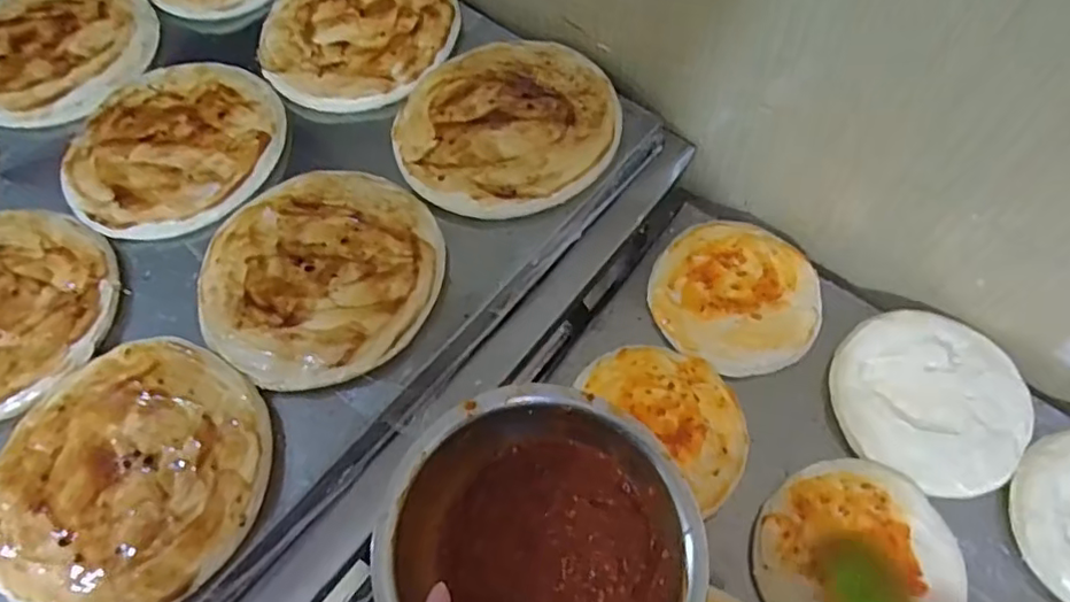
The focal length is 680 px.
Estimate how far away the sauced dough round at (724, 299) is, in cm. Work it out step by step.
Endpoints: (646, 299), (822, 299)
True size ≈ 15.9 cm
Size in the image = 822 − 646 = 176 px
Depth = focal length × true size / size in the image = 680 × 15.9 / 176 = 61.4 cm
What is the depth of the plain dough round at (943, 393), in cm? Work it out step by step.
Endpoints: (830, 401), (1033, 402)
True size ≈ 16.8 cm
Size in the image = √((1033 − 830)² + (402 − 401)²) = 203 px
Depth = focal length × true size / size in the image = 680 × 16.8 / 203 = 56.3 cm
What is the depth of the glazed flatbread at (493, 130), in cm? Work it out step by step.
Endpoints: (390, 130), (621, 130)
True size ≈ 21.0 cm
Size in the image = 621 − 390 = 231 px
Depth = focal length × true size / size in the image = 680 × 21.0 / 231 = 61.8 cm
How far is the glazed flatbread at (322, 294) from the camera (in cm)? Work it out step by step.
Endpoints: (197, 281), (444, 281)
True size ≈ 20.4 cm
Size in the image = 444 − 197 = 247 px
Depth = focal length × true size / size in the image = 680 × 20.4 / 247 = 56.2 cm
